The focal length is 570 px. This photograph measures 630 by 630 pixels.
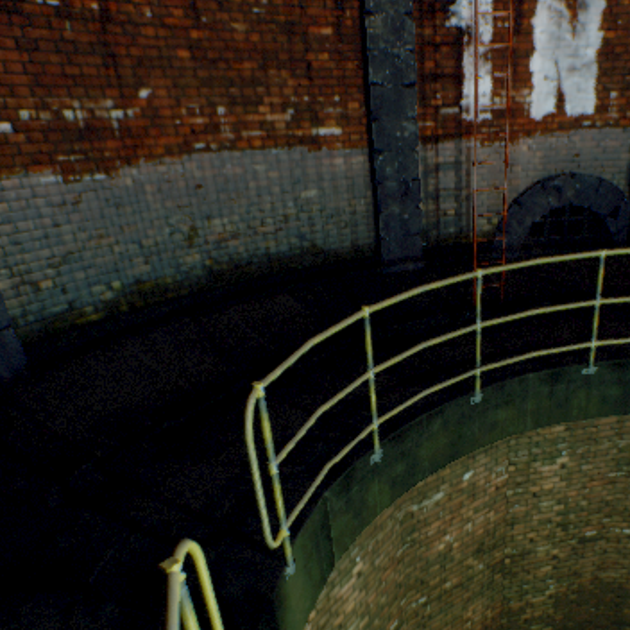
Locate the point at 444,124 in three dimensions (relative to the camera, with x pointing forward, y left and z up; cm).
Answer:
(847, -190, 263)

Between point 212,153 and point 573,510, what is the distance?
6.29 metres

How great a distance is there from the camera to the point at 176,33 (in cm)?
696

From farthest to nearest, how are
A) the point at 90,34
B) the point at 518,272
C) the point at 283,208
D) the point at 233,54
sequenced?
the point at 518,272, the point at 283,208, the point at 233,54, the point at 90,34

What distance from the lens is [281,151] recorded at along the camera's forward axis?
7.84 meters

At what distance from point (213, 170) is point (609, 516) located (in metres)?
6.66

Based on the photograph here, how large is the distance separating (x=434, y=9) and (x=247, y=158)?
3.17 meters

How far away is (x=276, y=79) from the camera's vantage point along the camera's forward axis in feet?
25.1

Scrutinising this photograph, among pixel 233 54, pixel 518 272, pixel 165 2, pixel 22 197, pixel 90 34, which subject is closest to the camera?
pixel 22 197

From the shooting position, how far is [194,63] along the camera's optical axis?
23.4 ft

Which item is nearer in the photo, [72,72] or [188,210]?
[72,72]

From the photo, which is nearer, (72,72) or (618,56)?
(72,72)

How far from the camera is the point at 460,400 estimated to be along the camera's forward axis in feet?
17.9

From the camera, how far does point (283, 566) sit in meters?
3.55

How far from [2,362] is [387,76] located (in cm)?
561

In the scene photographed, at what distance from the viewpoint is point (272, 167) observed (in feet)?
25.7

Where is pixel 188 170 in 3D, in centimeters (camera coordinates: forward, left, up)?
(725, 136, 157)

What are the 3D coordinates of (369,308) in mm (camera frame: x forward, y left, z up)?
(4391, -437, 25)

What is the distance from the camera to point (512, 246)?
886 centimetres

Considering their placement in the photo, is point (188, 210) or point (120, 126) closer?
point (120, 126)

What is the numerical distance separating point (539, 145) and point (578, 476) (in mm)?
4924

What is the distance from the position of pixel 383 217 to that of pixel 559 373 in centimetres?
358

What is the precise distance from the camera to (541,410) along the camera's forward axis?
595cm
